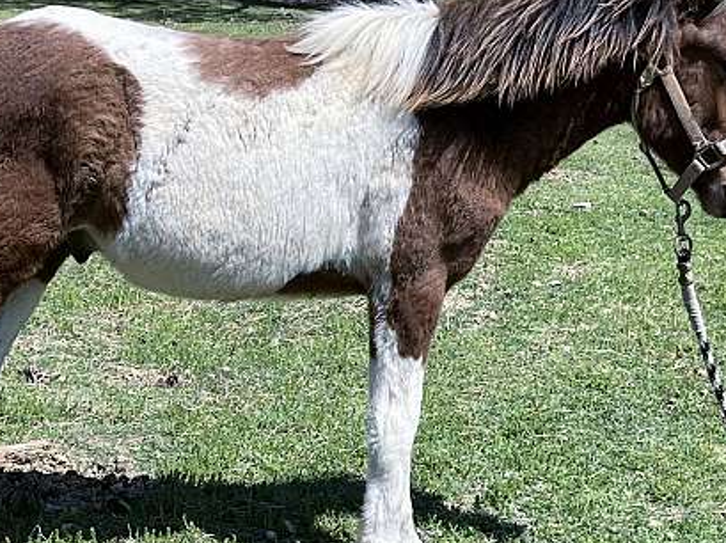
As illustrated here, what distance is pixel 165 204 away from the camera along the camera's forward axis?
11.8 feet

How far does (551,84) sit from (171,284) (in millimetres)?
1320

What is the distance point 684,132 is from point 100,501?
2420 millimetres

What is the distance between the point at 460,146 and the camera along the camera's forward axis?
3702mm

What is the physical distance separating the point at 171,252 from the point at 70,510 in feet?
4.01

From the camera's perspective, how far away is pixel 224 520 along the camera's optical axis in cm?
432

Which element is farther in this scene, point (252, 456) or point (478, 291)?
point (478, 291)

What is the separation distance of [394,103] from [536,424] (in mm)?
2069

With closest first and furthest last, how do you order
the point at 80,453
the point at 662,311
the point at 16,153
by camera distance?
the point at 16,153 < the point at 80,453 < the point at 662,311

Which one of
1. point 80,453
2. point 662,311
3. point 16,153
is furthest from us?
point 662,311

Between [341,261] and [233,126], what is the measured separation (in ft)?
1.73

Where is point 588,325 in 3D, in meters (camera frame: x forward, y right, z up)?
(6.45, 1.18, -0.28)

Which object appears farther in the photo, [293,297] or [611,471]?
[611,471]

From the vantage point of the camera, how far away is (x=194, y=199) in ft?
11.8

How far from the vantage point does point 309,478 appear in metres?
4.68

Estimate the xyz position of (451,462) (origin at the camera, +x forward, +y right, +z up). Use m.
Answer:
(4.87, 0.35, -0.76)

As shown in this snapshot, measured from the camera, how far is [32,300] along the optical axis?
3.92 m

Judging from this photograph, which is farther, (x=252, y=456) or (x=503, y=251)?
(x=503, y=251)

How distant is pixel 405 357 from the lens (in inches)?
147

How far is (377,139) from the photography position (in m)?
3.65

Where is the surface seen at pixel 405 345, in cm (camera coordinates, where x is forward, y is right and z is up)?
(373, 13, -22)

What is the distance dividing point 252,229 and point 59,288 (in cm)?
334

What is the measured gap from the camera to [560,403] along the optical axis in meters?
5.48
